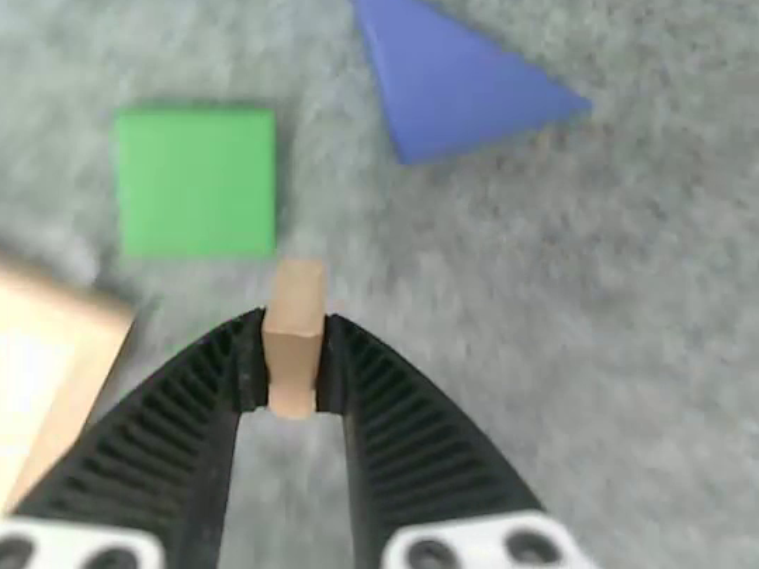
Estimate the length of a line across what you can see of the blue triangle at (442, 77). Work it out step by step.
Physical size ≈ 3.2 cm
Opposite edges: (398, 154), (470, 30)
Size in pixels = √((470 − 398)² + (154 − 30)²) = 143 px
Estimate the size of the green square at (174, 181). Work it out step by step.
Physical size ≈ 3.6 cm
Opposite edges: (118, 181), (274, 181)
Size in pixels = 274 − 118 = 156 px
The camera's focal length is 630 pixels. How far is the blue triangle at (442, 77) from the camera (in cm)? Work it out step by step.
Distance = focal length × physical size ÷ size in pixels = 630 × 3.2 ÷ 143 = 14.1 cm
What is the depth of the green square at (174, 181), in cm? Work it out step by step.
Distance = focal length × physical size ÷ size in pixels = 630 × 3.6 ÷ 156 = 14.5 cm
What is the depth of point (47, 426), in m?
0.169
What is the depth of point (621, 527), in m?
0.209
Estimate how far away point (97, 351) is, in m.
0.162
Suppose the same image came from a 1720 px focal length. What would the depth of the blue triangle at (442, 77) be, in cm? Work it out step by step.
Distance = focal length × physical size ÷ size in pixels = 1720 × 3.2 ÷ 143 = 38.5 cm
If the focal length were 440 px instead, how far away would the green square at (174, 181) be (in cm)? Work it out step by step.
Distance = focal length × physical size ÷ size in pixels = 440 × 3.6 ÷ 156 = 10.2 cm
